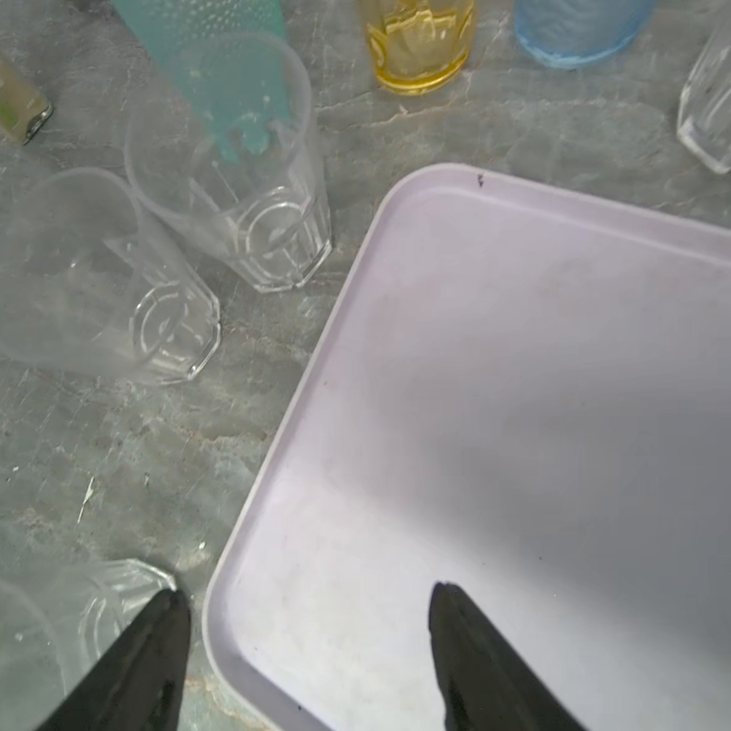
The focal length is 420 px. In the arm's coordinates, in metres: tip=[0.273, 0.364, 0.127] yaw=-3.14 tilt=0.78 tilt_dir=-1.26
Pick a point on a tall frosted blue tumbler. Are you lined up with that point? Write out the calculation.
Tall frosted blue tumbler: pixel (570, 32)
Spot straight below the gripper: (377, 548)
Gap right in the image ≈ 0.111 m
Gap up in the image ≈ 0.243 m
Image right, in the arm's axes = (cos(yaw), sin(yaw)) = (cos(-3.14), sin(-3.14)) = (-1.000, -0.002)
Image up, in the arm's axes = (-sin(yaw), cos(yaw)) = (0.002, -1.000)
Move = gap right × image right + gap up × image up = 0.111 × (-1.000, -0.002) + 0.243 × (0.002, -1.000) = (-0.111, -0.243) m
Goal = tip + move = (0.273, 0.364) + (-0.111, -0.243) = (0.162, 0.121) m
Distance to move = √((-0.111)² + (-0.243)²) = 0.267 m
Lined up (within 0.02 m)? 0.267 ≥ 0.02, so no
